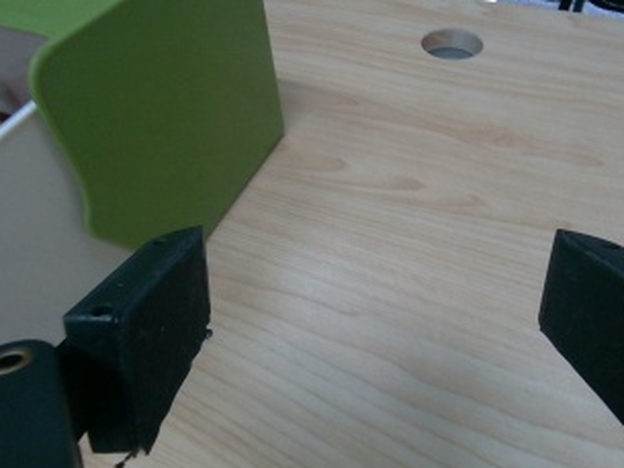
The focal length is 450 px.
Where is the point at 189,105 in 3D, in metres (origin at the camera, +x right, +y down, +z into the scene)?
(-0.055, -0.058, 0.203)

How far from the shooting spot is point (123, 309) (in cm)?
6.7

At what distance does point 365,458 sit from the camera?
17.5 centimetres

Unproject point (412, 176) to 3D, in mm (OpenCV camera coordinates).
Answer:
(61, -35, 269)

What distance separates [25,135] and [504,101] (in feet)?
0.938

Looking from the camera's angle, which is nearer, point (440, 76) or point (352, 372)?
point (352, 372)

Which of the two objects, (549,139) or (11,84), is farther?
(549,139)

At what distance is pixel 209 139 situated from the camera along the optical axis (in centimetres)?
22.6

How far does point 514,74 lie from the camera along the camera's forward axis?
325 millimetres

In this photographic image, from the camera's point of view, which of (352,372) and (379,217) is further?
(379,217)

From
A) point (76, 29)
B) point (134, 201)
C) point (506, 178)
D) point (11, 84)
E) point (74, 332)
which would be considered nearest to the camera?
point (74, 332)

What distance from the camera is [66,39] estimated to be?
14.1 centimetres

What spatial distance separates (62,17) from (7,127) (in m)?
0.043

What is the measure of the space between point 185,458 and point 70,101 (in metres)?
0.142

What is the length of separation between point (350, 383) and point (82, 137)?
143 millimetres

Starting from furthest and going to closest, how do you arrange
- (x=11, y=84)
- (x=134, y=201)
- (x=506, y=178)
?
(x=506, y=178)
(x=11, y=84)
(x=134, y=201)

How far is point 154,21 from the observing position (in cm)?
17.2

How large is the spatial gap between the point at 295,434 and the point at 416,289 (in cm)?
8.8

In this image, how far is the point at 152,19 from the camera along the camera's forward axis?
170 millimetres

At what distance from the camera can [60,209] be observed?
16.3 cm

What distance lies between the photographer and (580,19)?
1.200ft

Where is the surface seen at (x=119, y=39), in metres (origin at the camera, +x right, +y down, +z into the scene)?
(-0.068, -0.069, 0.159)

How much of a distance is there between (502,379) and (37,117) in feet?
0.660
